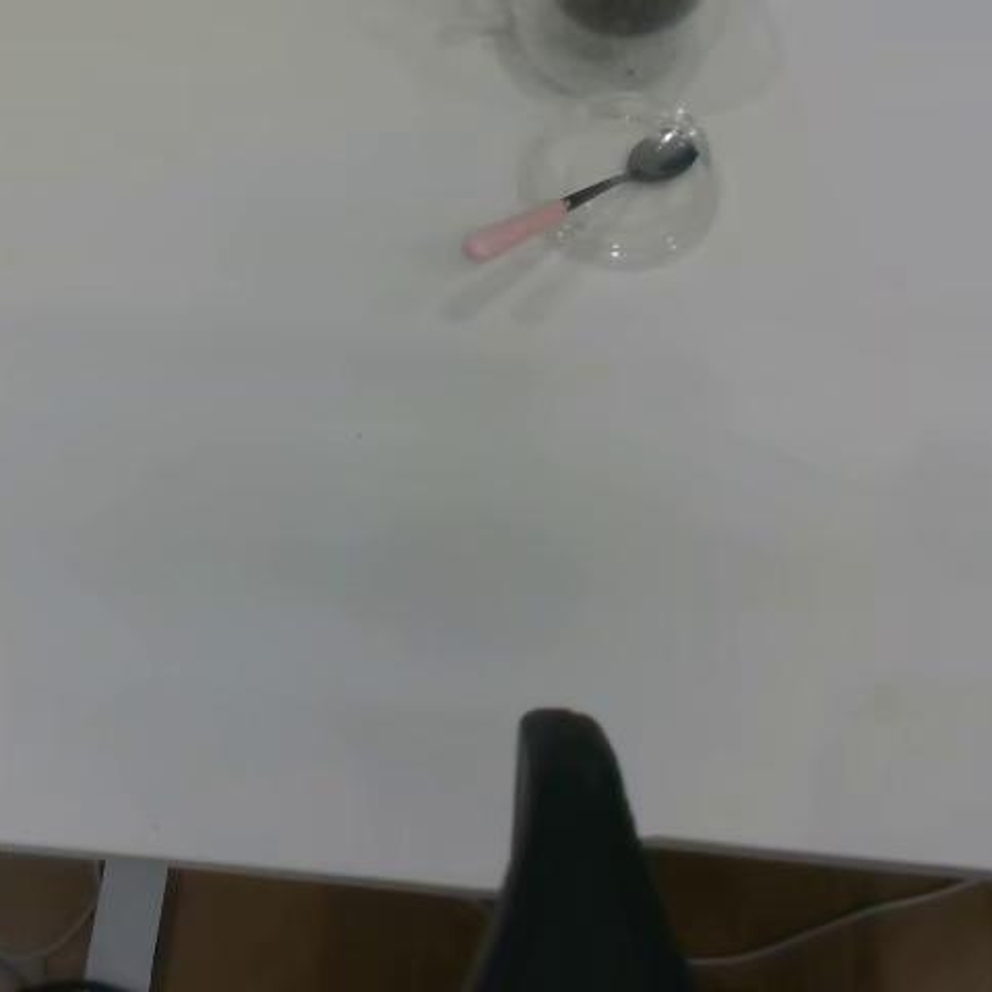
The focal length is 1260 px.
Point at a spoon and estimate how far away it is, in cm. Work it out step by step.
Position in the image: (664, 156)
Edges: (463, 244), (694, 142)
Size in the image = sqrt((694 - 463)**2 + (244 - 142)**2) = 253 px
Actual size ~ 11.8 cm
Depth = focal length * actual size / size in the image = 1260 * 11.8 / 253 = 58.8 cm
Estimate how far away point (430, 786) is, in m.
0.466
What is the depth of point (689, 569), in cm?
49.9
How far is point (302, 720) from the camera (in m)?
0.476
